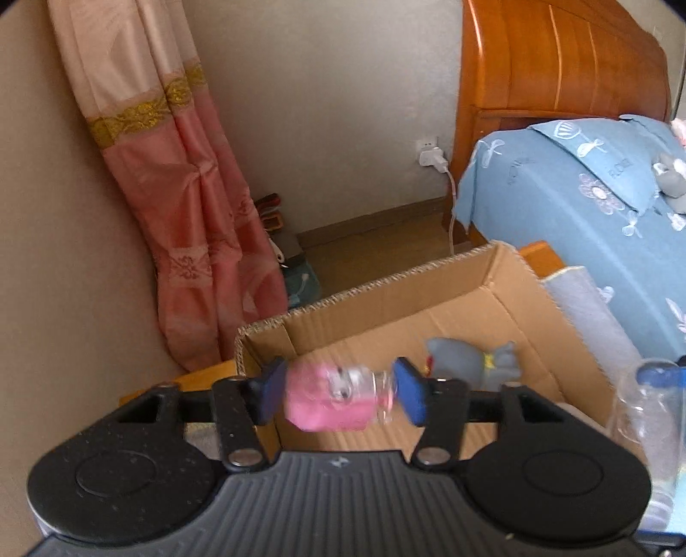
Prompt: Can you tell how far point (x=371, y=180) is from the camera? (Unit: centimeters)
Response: ~103.5 centimeters

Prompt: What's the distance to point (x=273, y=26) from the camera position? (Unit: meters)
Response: ~0.574 meters

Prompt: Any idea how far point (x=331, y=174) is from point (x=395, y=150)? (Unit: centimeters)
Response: ~22.9 centimeters

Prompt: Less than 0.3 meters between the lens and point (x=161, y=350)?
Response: Nope

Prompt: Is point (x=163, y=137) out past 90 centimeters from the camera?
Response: Nope

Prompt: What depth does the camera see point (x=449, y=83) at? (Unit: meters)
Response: ~0.823 meters

